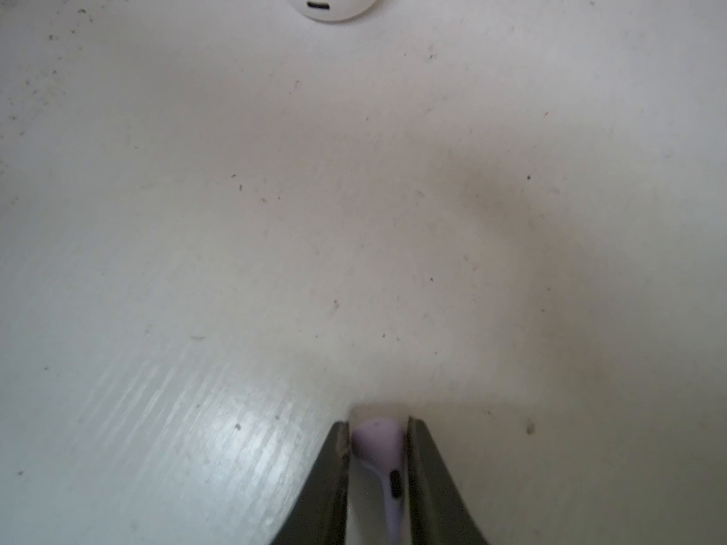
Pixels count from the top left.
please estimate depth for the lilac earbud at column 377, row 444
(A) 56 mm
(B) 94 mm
B
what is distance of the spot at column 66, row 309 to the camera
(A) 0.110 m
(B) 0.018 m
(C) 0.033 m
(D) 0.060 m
A
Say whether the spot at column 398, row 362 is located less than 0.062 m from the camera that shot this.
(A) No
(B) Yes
A
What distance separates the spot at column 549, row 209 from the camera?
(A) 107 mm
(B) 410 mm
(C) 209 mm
A
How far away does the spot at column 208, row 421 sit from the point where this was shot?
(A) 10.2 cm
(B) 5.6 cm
A
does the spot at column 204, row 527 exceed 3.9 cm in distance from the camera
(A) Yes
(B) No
A
